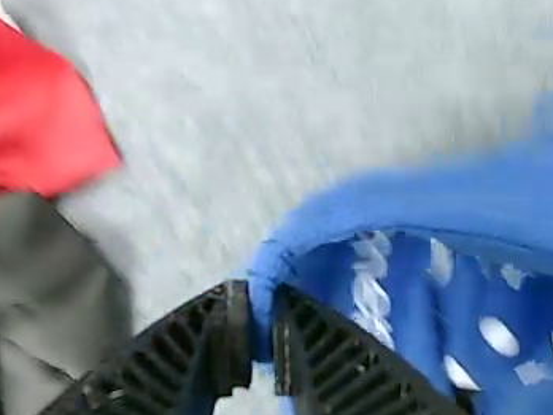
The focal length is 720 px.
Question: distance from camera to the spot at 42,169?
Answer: 13.7 inches

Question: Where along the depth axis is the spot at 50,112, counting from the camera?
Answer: 13.9 inches

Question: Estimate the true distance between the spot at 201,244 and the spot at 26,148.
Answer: 3.8 inches

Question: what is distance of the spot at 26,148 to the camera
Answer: 13.8 inches

